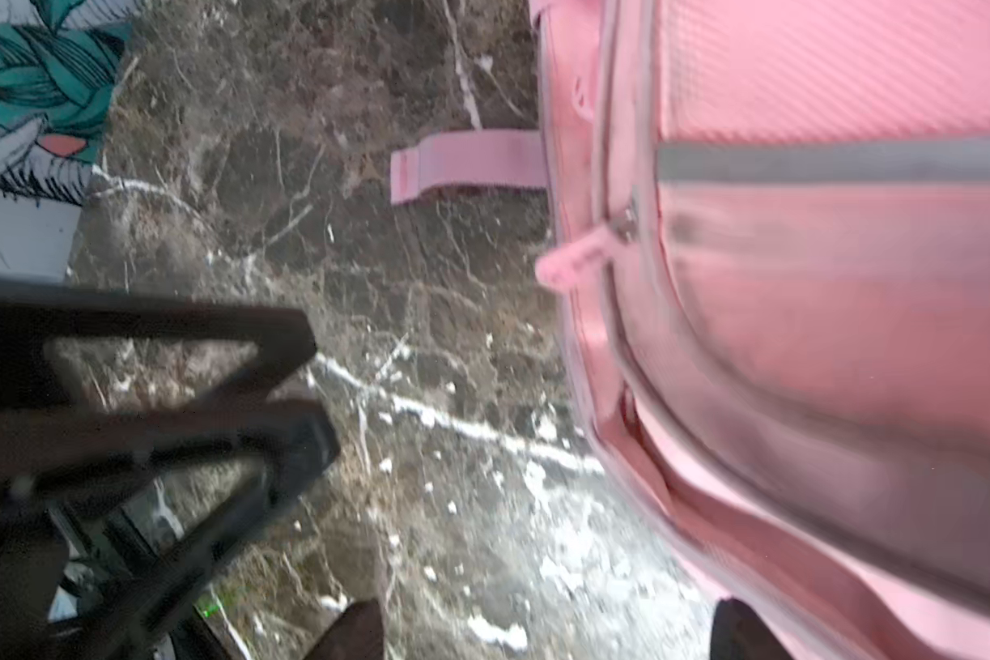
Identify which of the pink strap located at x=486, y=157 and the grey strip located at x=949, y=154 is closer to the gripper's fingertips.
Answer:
the grey strip
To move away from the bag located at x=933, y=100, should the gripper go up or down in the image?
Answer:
down
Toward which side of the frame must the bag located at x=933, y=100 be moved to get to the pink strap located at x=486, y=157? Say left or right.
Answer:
left
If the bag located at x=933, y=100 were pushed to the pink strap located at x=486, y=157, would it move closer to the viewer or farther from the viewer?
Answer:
farther
